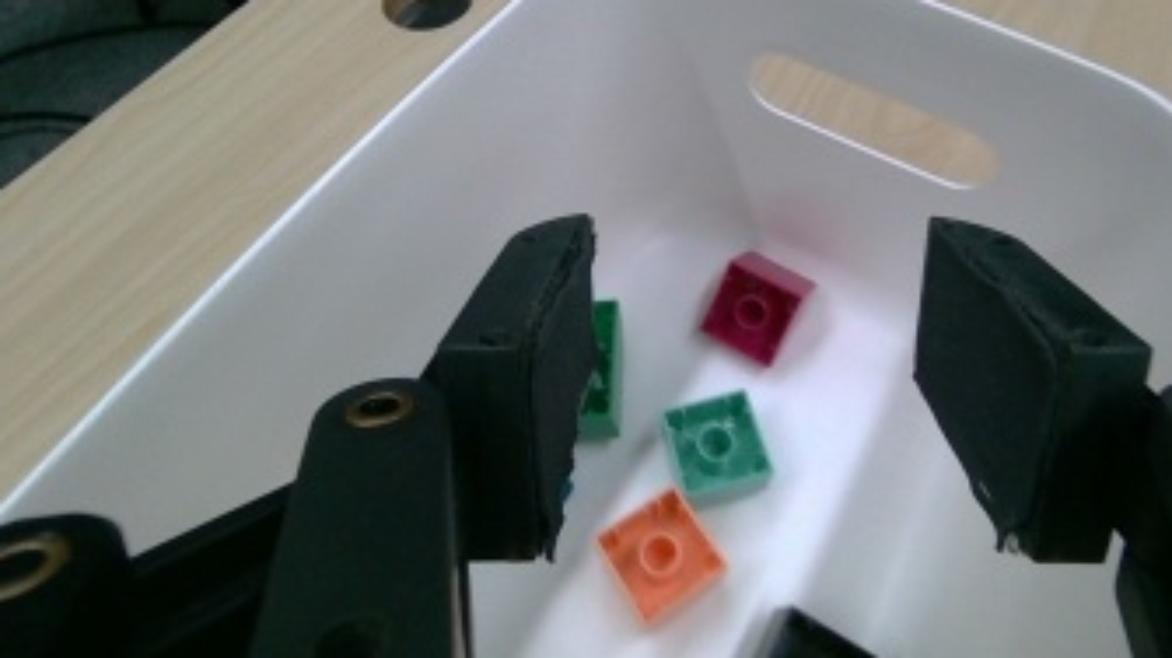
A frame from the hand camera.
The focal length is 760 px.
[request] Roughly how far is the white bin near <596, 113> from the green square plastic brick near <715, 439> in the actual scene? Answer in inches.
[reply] 4.7 in
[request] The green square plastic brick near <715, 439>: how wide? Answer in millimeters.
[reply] 32 mm
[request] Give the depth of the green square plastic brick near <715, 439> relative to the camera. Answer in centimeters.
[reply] 26.8 cm
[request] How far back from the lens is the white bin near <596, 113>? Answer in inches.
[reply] 10.0 in
